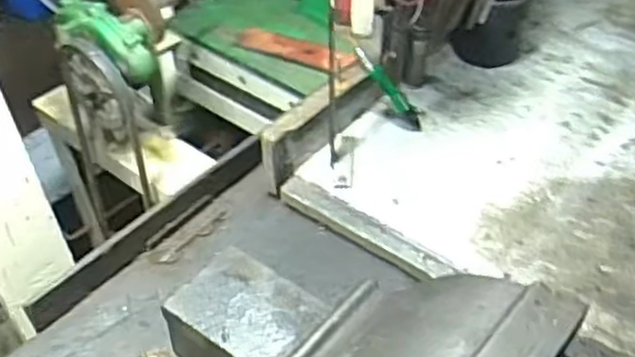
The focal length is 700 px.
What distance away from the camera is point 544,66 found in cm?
118.9

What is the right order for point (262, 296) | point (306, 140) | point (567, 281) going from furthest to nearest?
1. point (306, 140)
2. point (567, 281)
3. point (262, 296)

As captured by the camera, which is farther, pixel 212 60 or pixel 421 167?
pixel 212 60

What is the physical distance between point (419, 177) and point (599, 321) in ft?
1.038

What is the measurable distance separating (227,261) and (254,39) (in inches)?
31.32

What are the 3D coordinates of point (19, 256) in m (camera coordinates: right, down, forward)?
(-0.387, 0.104, 0.923)

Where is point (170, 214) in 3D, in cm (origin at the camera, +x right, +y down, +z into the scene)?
(-19.6, 5.1, 94.7)

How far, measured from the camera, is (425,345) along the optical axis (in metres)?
0.509

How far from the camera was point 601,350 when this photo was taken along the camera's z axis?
0.772 meters

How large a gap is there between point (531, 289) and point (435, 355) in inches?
3.69

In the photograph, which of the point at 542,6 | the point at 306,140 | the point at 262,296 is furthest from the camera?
the point at 542,6

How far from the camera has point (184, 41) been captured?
1.472m

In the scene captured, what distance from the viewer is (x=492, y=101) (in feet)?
3.654

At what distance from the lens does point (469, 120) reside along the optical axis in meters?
1.082

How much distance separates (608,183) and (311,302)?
1.731ft

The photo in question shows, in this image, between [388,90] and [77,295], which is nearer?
[77,295]

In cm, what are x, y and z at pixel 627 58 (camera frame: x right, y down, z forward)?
(53.1, -20.3, 121.3)

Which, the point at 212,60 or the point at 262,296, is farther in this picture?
the point at 212,60

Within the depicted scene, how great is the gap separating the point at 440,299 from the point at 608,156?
0.581m

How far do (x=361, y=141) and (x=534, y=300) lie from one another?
545 millimetres

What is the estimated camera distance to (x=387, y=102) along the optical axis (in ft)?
3.581

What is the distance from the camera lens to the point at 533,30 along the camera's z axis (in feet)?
4.174

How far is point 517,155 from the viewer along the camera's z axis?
1023 mm
